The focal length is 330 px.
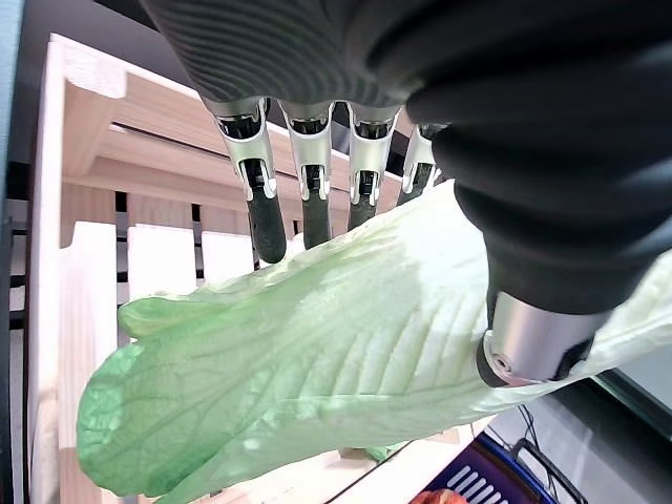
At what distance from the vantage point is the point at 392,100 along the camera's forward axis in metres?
0.094

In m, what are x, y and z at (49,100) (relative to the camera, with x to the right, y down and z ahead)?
(-0.174, -0.101, 0.193)

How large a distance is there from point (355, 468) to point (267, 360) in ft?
1.027

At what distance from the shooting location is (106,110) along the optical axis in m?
0.236

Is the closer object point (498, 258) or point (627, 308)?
point (498, 258)

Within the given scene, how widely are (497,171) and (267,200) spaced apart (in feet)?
0.353

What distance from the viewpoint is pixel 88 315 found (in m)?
0.308

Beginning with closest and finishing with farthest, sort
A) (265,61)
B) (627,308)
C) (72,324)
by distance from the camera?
1. (265,61)
2. (627,308)
3. (72,324)

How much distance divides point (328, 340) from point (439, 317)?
0.150 ft

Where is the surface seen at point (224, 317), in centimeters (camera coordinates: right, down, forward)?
(-5.6, 2.1, 15.5)

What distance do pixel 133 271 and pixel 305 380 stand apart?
29.3 centimetres

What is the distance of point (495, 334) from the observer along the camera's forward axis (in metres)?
0.095

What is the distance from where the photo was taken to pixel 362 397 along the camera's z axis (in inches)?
4.99

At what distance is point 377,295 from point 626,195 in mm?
95

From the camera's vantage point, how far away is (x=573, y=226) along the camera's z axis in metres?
0.056

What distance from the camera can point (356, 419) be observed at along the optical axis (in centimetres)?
12.7

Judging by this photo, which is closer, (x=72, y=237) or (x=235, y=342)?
(x=235, y=342)

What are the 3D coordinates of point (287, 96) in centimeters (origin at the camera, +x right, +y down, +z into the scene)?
(-1.5, -4.8, 8.9)

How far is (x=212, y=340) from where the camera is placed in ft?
0.497

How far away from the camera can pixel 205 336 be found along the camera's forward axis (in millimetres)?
153

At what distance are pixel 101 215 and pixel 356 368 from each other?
33.7cm

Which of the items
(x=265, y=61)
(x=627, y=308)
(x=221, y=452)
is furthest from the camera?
(x=221, y=452)

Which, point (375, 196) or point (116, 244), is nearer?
point (375, 196)
